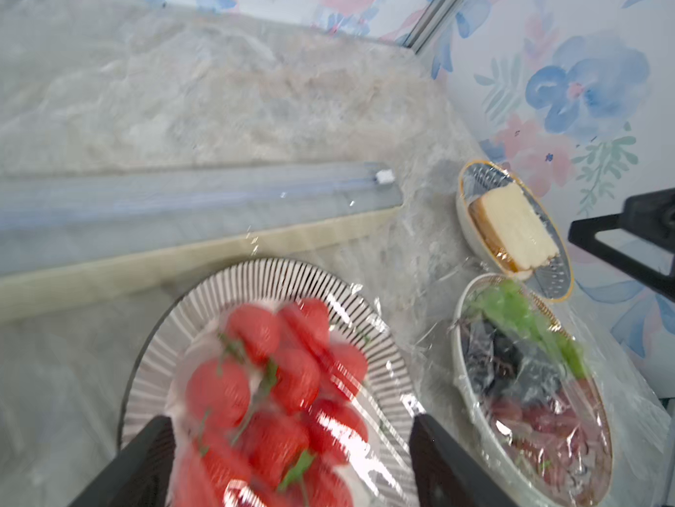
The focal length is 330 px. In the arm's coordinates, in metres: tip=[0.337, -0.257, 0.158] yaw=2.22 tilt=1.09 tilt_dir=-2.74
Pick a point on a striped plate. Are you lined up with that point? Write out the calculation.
Striped plate: pixel (267, 278)
Where the gripper would land, going straight down: (211, 445)
Gap right in the image: about 0.032 m
Gap up in the image: about 0.106 m
Image right, in the arm's axes = (cos(yaw), sin(yaw)) = (cos(2.22), sin(2.22)) = (-0.605, 0.797)
Image up, in the arm's axes = (-sin(yaw), cos(yaw)) = (-0.797, -0.605)
Move = gap right * image right + gap up * image up = 0.032 * (-0.605, 0.797) + 0.106 * (-0.797, -0.605) = (-0.104, -0.039) m
New position = tip + move = (0.337, -0.257) + (-0.104, -0.039) = (0.233, -0.296) m
Distance to move = sqrt((-0.104)^2 + (-0.039)^2) = 0.111 m
Lined up (within 0.02 m)? 0.111 >= 0.02, so no
